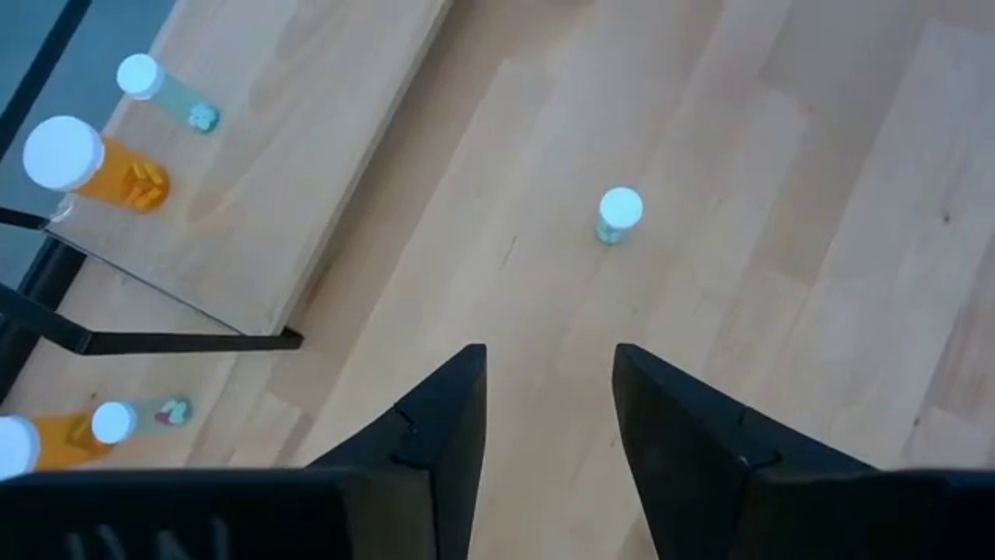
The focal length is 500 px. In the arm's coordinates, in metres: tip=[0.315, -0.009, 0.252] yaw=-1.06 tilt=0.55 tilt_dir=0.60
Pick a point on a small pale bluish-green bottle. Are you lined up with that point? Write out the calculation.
Small pale bluish-green bottle: at (146, 83)
Where the gripper would land: (536, 384)
Offset right in the picture ≈ -0.240 m
Offset up in the picture ≈ 0.181 m
Picture right, in the arm's axes = (cos(yaw), sin(yaw)) = (cos(-1.06), sin(-1.06)) = (0.489, -0.872)
Picture up, in the arm's axes = (-sin(yaw), cos(yaw)) = (0.872, 0.489)
Move = offset right · picture right + offset up · picture up = -0.240 · (0.489, -0.872) + 0.181 · (0.872, 0.489) = (0.040, 0.298) m
Target = tip + move = (0.315, -0.009) + (0.040, 0.298) = (0.355, 0.289) m
Distance to move = √(0.040² + 0.298²) = 0.301 m
Lined up (within 0.02 m)? 0.301 ≥ 0.02, so no
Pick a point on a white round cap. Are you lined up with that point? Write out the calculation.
White round cap: at (115, 417)
Where the gripper would land: (536, 384)
Offset right in the picture ≈ -0.278 m
Offset up in the picture ≈ -0.023 m
Picture right, in the arm's axes = (cos(yaw), sin(yaw)) = (cos(-1.06), sin(-1.06)) = (0.489, -0.872)
Picture up, in the arm's axes = (-sin(yaw), cos(yaw)) = (0.872, 0.489)
Move = offset right · picture right + offset up · picture up = -0.278 · (0.489, -0.872) + (-0.023) · (0.872, 0.489) = (-0.156, 0.231) m
Target = tip + move = (0.315, -0.009) + (-0.156, 0.231) = (0.159, 0.222) m
Distance to move = √((-0.156)² + 0.231²) = 0.279 m
Lined up (within 0.02 m)? 0.279 ≥ 0.02, so no
